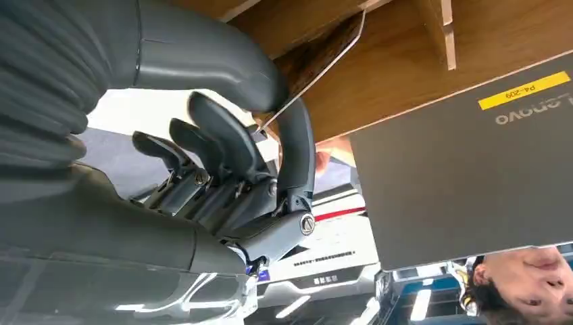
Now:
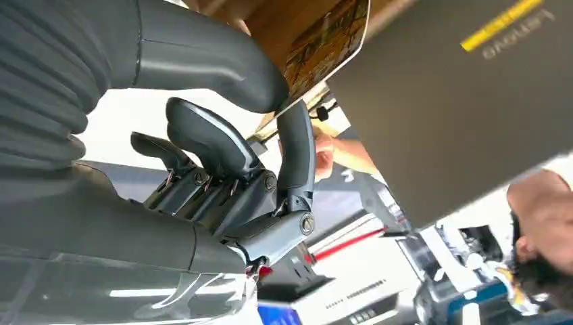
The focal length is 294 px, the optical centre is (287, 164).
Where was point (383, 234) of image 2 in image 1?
[362, 213]
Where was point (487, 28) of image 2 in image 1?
[509, 93]
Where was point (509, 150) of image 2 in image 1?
[488, 224]
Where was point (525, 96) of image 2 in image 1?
[520, 176]
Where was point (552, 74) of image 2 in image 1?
[551, 162]
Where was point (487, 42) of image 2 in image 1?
[504, 108]
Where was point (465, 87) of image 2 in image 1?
[469, 147]
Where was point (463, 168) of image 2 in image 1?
[443, 227]
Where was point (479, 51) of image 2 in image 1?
[493, 116]
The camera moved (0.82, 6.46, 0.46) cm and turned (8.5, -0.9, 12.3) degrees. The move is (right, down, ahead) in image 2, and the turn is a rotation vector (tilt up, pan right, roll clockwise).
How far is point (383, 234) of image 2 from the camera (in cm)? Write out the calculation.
Match in image 1: (362, 213)
Lens distortion: small
Without the rotation = (362, 213) rotated by (-8.5, 0.9, -12.3) degrees = (383, 241)
Disparity in y = 241 - 234 = 7 px, too small to triangulate
Depth by eye ≈ 306.9 cm
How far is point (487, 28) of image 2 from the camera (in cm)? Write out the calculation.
Match in image 1: (509, 93)
Lens distortion: small
Without the rotation = (509, 93) rotated by (-8.5, 0.9, -12.3) degrees = (493, 92)
Disparity in y = 92 - 28 = 64 px
Pixels from centre = 92 - 164 = -72 px
Depth = (focal length · move down - pixels from centre · move ahead) / disparity = (294 · 6.46 - (-72) · 0.46) / 64 = (1899.24 - (-33.12)) / 64 = 1932.36 / 64 = 30.2 cm
